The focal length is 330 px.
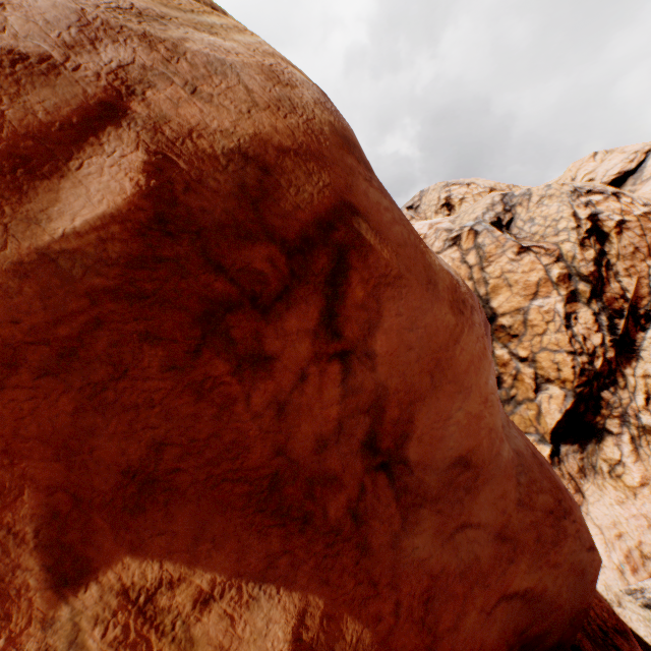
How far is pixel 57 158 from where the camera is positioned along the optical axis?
2529 millimetres

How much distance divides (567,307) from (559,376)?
4.30 m

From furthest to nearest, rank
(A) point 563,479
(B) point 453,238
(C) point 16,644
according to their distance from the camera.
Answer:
1. (B) point 453,238
2. (A) point 563,479
3. (C) point 16,644

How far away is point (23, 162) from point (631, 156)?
7421 cm

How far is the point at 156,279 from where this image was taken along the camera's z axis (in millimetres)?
2686

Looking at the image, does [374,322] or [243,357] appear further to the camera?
[374,322]

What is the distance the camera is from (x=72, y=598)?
2.48m

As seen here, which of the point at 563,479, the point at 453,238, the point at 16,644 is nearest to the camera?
the point at 16,644

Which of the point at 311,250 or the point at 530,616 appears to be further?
the point at 530,616

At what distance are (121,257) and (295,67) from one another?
3.69 m

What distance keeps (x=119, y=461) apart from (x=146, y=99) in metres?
3.11

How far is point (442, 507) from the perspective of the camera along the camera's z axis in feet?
13.9

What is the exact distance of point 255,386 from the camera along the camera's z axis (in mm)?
3070

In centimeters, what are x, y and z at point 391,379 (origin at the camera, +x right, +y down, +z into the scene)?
(77, 64, 384)

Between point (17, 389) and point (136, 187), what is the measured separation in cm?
179

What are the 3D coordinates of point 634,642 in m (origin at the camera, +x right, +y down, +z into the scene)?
(10.82, 11.10, 11.41)

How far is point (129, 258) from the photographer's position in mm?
2621

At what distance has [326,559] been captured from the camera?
128 inches

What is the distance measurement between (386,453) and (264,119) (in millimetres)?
3866

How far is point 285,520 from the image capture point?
10.6ft

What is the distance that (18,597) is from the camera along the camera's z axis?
2.36m

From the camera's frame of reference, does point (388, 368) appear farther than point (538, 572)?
No

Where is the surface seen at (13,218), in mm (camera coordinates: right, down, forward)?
(-2286, -787, 2387)
